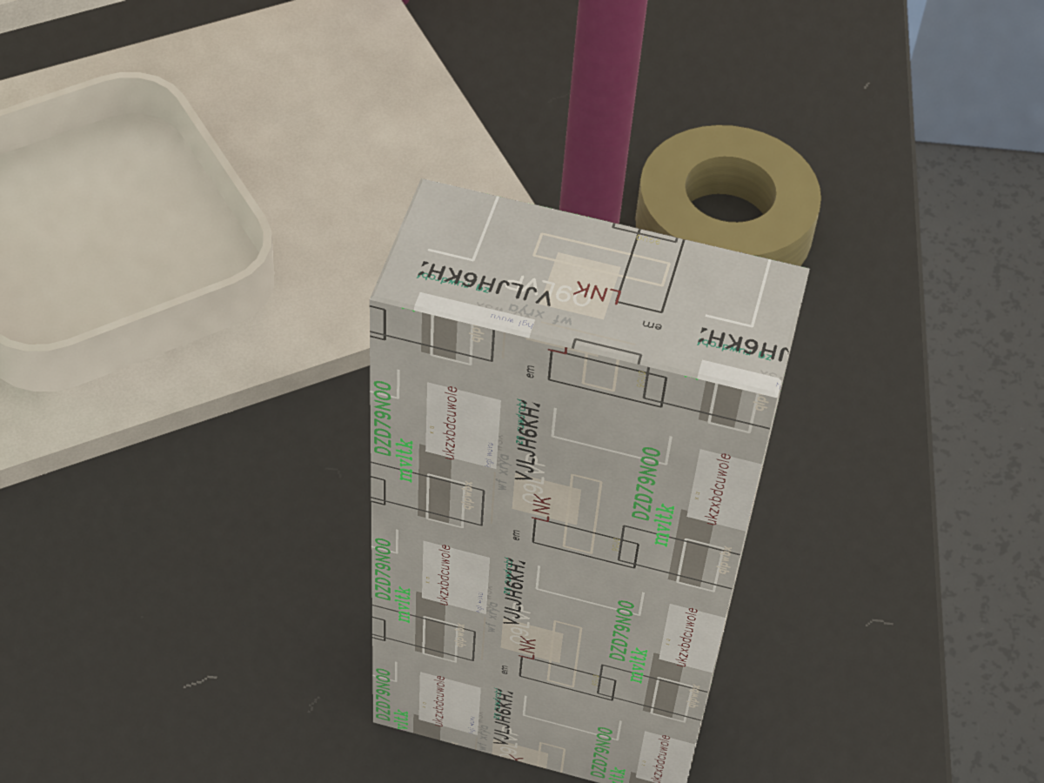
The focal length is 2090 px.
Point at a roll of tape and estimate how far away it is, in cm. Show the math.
Pixel: (737, 174)
Endpoints: (644, 167), (818, 207)
Size in pixels = √((818 - 644)² + (207 - 167)²) = 179 px
Actual size ≈ 6.2 cm
Depth = focal length × actual size / size in pixels = 2090 × 6.2 / 179 = 72.4 cm
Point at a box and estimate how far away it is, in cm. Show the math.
Pixel: (563, 478)
Endpoints: (370, 446), (745, 535)
Size in pixels = √((745 - 370)² + (535 - 446)²) = 385 px
Actual size ≈ 9.3 cm
Depth = focal length × actual size / size in pixels = 2090 × 9.3 / 385 = 50.5 cm
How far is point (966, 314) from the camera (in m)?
1.916
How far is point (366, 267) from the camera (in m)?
0.711
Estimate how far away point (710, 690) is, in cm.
62.5
